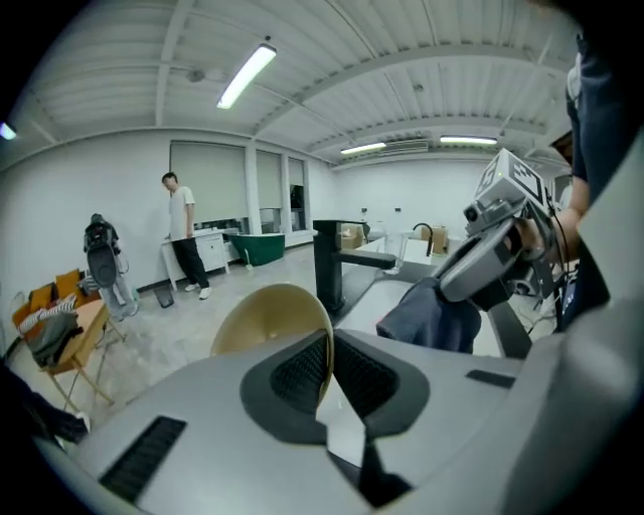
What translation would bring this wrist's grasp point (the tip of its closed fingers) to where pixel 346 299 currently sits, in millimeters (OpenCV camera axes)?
(43, 47, 240)

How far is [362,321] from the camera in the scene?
0.30m

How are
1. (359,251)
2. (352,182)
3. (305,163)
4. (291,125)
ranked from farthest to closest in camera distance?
(352,182)
(305,163)
(291,125)
(359,251)

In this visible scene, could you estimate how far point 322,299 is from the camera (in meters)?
0.31

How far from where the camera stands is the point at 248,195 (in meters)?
3.09

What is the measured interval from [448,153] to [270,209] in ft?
16.02

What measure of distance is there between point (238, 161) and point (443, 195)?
5220mm

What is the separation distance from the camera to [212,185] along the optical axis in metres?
2.48

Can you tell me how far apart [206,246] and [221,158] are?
1925 mm

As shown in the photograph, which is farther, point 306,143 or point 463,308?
point 306,143

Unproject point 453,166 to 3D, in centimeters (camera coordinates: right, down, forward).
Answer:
(346.5, -244.7, 302.0)

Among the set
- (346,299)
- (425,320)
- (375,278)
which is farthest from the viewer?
(375,278)

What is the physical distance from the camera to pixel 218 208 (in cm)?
268.9

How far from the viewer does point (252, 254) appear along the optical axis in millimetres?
2674

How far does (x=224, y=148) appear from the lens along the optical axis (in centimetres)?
245.8

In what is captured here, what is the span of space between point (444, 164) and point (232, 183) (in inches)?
210.08

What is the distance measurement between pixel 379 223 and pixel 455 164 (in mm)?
2820

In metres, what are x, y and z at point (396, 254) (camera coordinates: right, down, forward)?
(0.231, -0.006, 0.462)

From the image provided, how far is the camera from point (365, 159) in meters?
4.14

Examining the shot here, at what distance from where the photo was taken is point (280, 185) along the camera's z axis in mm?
3742

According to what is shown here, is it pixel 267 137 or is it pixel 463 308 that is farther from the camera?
pixel 267 137

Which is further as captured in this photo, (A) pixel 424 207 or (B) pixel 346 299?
(A) pixel 424 207

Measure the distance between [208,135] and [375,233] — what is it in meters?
4.08

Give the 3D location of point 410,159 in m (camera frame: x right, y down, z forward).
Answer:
(2.465, -2.830, 3.636)

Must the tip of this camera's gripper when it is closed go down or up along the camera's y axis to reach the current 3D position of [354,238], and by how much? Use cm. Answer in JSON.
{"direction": "up", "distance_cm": 42.1}

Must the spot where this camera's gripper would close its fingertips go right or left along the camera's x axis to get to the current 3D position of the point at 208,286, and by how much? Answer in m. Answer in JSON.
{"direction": "left", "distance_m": 1.650}

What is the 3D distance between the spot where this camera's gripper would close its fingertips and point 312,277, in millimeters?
2292
